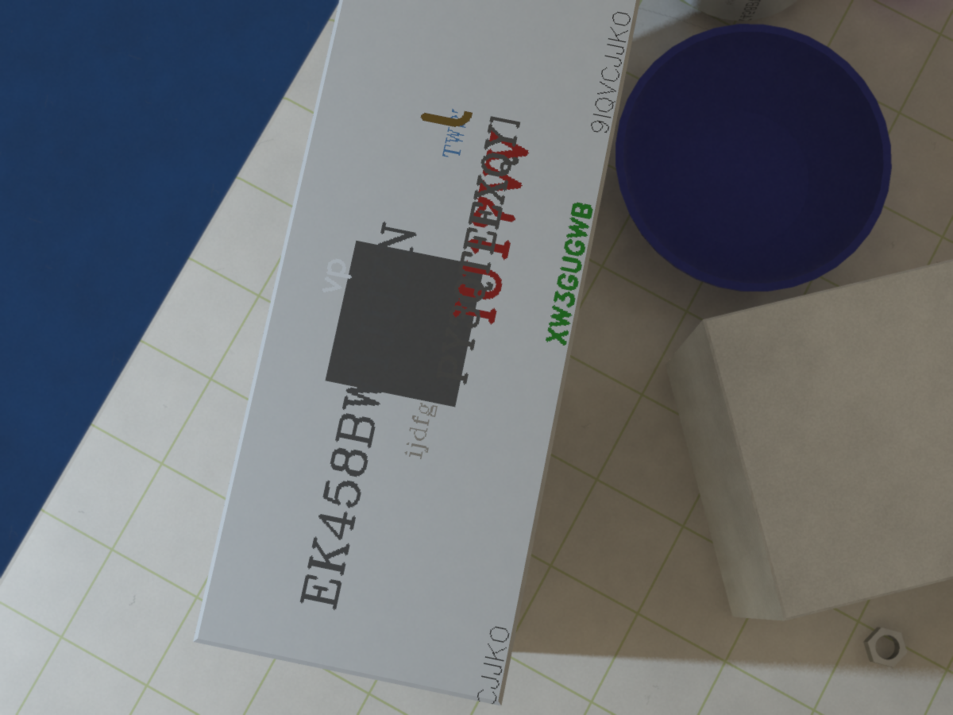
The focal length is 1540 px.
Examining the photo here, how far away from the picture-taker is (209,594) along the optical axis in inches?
11.13

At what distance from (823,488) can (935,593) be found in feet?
0.39

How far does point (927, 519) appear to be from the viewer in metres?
0.48

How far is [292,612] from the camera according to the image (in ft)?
0.93

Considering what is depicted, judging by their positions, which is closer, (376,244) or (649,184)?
(376,244)

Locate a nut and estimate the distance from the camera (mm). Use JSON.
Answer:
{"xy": [897, 645], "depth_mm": 565}

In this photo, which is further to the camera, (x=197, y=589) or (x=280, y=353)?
(x=197, y=589)

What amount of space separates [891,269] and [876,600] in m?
0.13

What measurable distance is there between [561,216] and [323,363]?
0.05 m

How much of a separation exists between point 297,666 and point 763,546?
187 millimetres

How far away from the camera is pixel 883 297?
1.610 feet

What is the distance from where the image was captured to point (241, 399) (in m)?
0.58

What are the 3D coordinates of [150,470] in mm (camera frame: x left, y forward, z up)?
(123, 579, -43)

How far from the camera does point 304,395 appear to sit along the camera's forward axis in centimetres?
28.8

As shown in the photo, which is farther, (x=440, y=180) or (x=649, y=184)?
(x=649, y=184)

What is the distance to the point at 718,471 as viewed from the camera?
528 millimetres

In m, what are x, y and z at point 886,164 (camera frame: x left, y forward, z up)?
(-0.150, 0.563, 0.070)

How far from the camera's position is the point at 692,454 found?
57.3 cm

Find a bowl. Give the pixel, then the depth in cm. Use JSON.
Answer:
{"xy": [753, 157], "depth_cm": 59.4}
